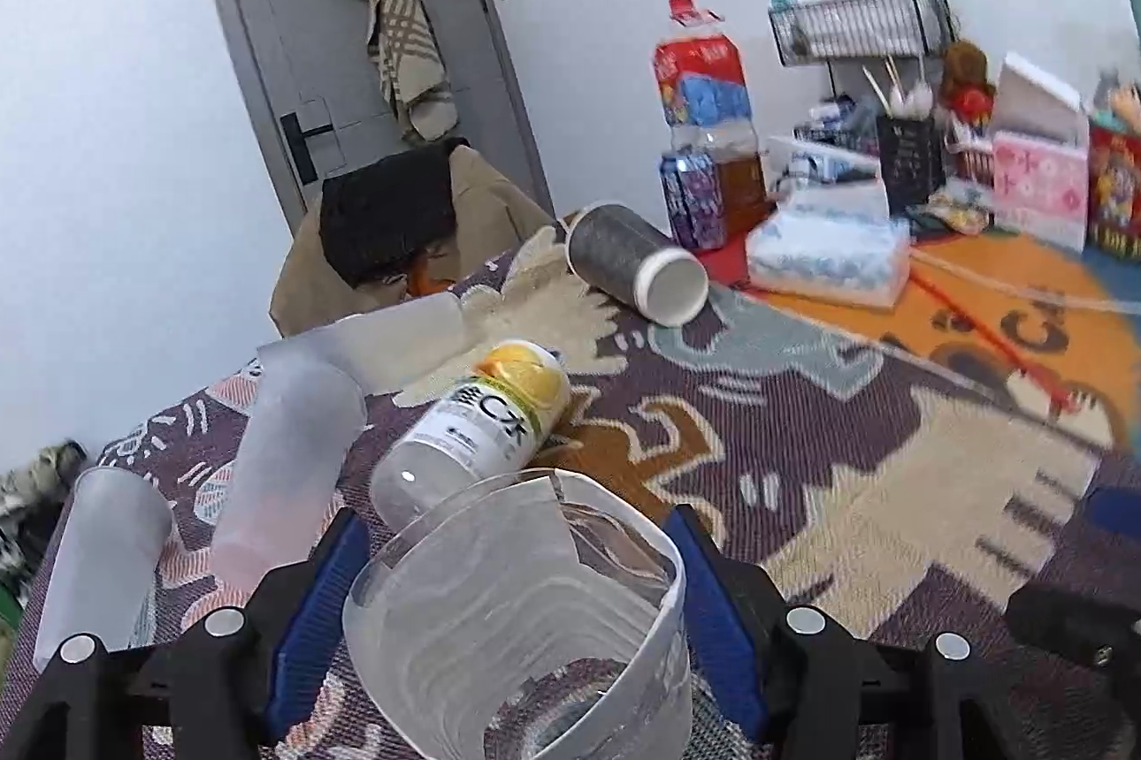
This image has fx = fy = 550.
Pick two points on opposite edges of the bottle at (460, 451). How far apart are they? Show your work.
True size ≈ 13.9 cm
Edge pixels: (385, 524), (557, 360)
Size in the image = √((557 − 385)² + (524 − 360)²) = 238 px
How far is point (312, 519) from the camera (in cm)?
30.2
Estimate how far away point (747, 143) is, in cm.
55.8
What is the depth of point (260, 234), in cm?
155.9
